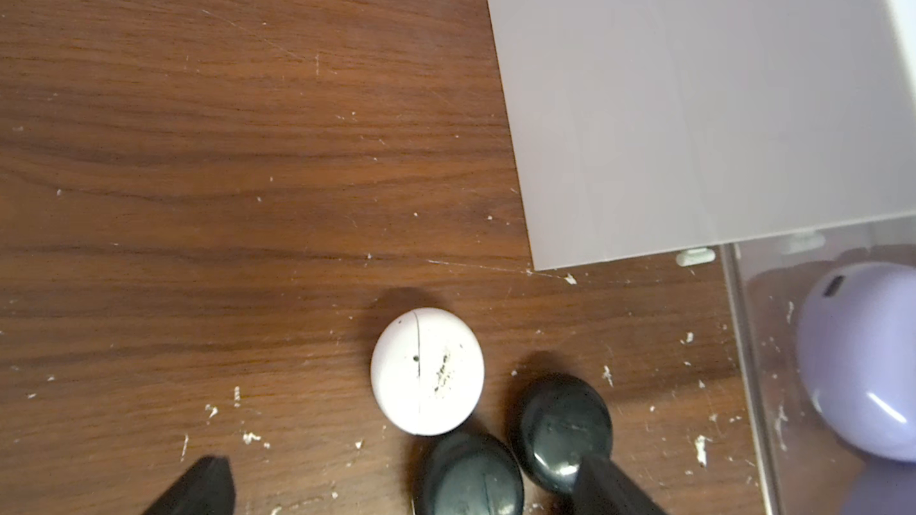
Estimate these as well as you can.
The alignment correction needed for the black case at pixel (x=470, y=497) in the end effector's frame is 0.029 m to the right and 0.085 m down.
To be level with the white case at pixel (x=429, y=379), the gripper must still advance 0.067 m.
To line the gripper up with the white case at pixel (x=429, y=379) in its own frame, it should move 0.013 m to the right and 0.048 m down.
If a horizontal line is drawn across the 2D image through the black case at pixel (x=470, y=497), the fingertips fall above it.
